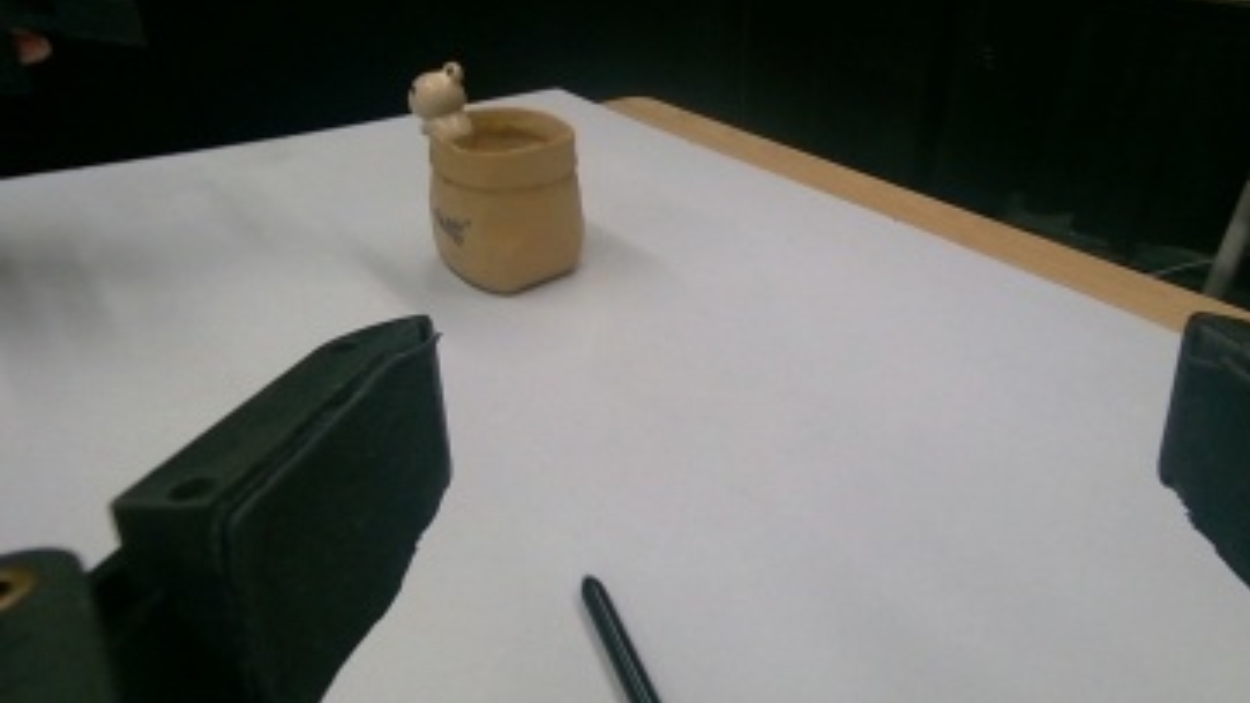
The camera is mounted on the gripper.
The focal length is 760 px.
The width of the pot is 72 millimeters.
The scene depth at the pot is 368 millimeters.
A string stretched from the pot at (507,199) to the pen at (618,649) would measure 227 millimeters.
